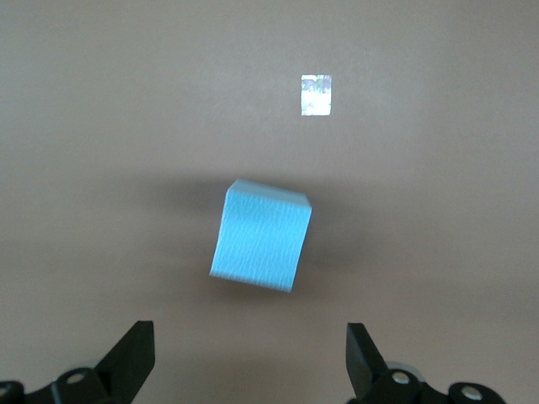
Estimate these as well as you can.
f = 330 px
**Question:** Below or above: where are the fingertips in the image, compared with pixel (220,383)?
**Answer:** above

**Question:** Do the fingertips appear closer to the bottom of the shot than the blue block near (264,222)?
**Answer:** yes

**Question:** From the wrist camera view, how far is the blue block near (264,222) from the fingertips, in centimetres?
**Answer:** about 9 cm

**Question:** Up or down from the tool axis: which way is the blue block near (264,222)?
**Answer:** up

